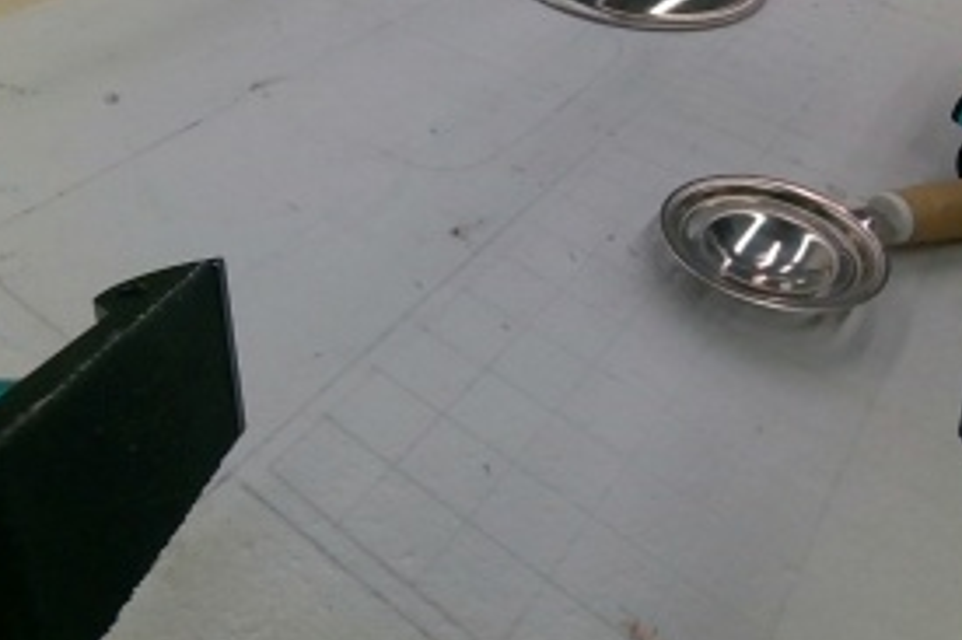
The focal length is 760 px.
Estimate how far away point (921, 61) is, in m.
0.377
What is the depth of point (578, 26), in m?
0.374
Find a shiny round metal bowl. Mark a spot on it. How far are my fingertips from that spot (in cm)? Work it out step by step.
Where the fingertips would meet: pixel (593, 291), depth: about 11.2 cm
Shiny round metal bowl: pixel (764, 239), depth: about 26.0 cm
Forward = object depth - fingertip depth = 26.0 - 11.2 = 14.8 cm
Right of the fingertips: about 7.3 cm
Down from the fingertips: about -0.9 cm
Straight-line distance = sqrt(forward^2 + right^2 + down^2) = sqrt(14.8^2 + 7.3^2 + (-0.9)^2) = 16.5 cm
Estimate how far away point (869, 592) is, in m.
0.175
